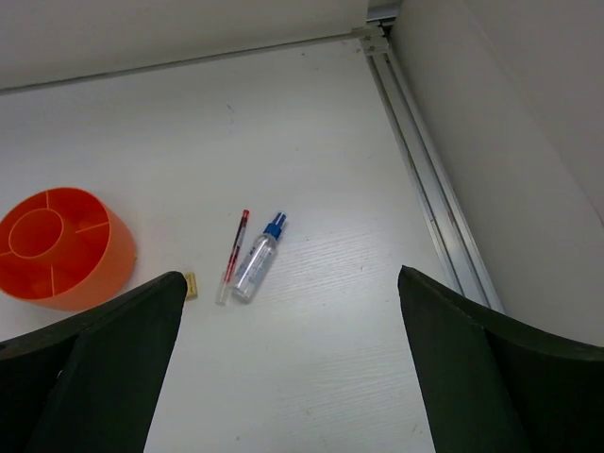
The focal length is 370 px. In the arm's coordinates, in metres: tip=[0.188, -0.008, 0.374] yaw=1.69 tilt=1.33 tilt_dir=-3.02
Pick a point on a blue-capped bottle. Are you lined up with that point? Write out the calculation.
Blue-capped bottle: pixel (252, 271)
Spot straight below the gripper: (309, 368)
Gap right in the picture: about -0.073 m
Gap up in the picture: about 0.121 m
Picture right, in the arm's axes = (cos(yaw), sin(yaw)) = (cos(1.69), sin(1.69)) = (-0.119, 0.993)
Picture up, in the arm's axes = (-sin(yaw), cos(yaw)) = (-0.993, -0.119)
Move = gap right * picture right + gap up * picture up = -0.073 * (-0.119, 0.993) + 0.121 * (-0.993, -0.119) = (-0.111, -0.087) m
New position = tip + move = (0.188, -0.008) + (-0.111, -0.087) = (0.077, -0.095) m
Length of the move = sqrt((-0.111)^2 + (-0.087)^2) = 0.141 m
Lined up (within 0.02 m)? 0.141 >= 0.02, so no
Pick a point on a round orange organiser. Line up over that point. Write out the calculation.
Round orange organiser: pixel (68, 252)
Spot straight below the gripper: (309, 368)
Gap right in the picture: about -0.281 m
Gap up in the picture: about 0.122 m
Picture right, in the arm's axes = (cos(yaw), sin(yaw)) = (cos(1.69), sin(1.69)) = (-0.119, 0.993)
Picture up, in the arm's axes = (-sin(yaw), cos(yaw)) = (-0.993, -0.119)
Move = gap right * picture right + gap up * picture up = -0.281 * (-0.119, 0.993) + 0.122 * (-0.993, -0.119) = (-0.088, -0.294) m
New position = tip + move = (0.188, -0.008) + (-0.088, -0.294) = (0.100, -0.302) m
Length of the move = sqrt((-0.088)^2 + (-0.294)^2) = 0.307 m
Lined up to begin with (within 0.02 m)? 0.307 >= 0.02, so no
